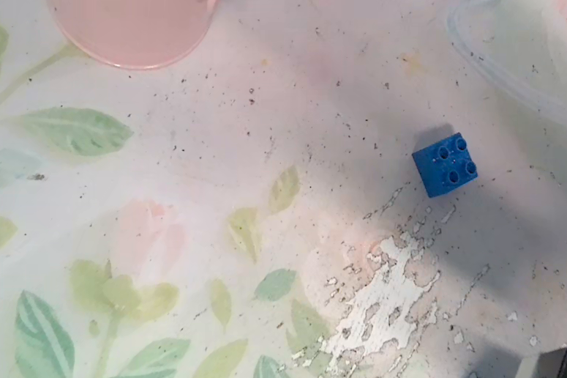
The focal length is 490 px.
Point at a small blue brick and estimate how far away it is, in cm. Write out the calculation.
Location: (444, 162)
Edge pixels: (421, 176), (470, 155)
Size in pixels = √((470 - 421)² + (176 - 155)²) = 53 px
True size ≈ 3.6 cm
Depth = focal length · true size / size in pixels = 490 · 3.6 / 53 = 33.3 cm
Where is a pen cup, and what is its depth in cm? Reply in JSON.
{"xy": [132, 4], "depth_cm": 21.6}
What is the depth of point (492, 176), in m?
0.365
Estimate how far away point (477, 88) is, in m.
0.377
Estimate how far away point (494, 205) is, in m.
0.360
